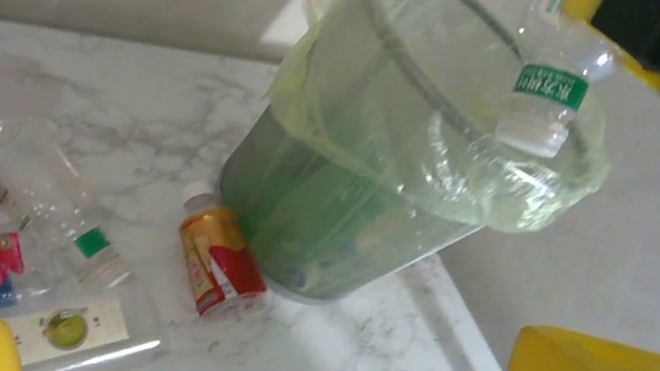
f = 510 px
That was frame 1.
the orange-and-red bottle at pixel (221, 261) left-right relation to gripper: left
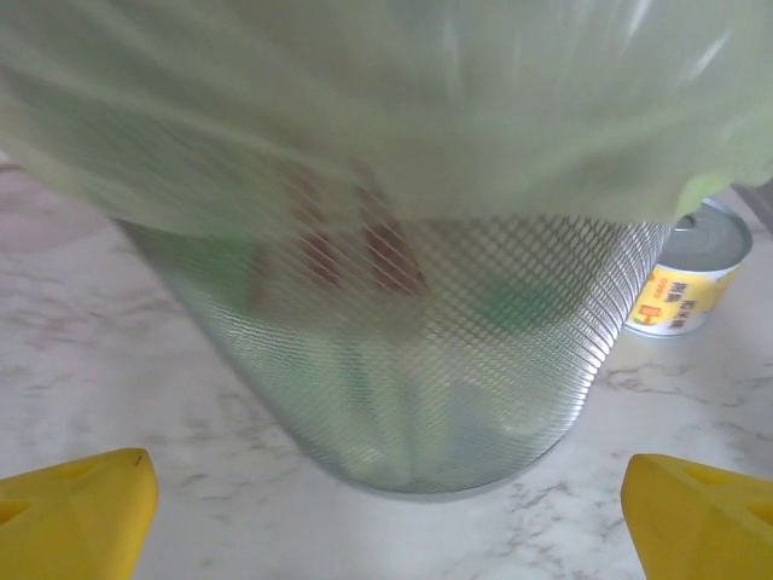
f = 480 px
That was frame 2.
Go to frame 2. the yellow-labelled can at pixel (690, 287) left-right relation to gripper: right
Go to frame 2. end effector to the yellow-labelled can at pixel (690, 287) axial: 18.3 centimeters
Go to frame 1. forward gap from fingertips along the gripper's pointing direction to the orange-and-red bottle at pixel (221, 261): 29.5 centimeters
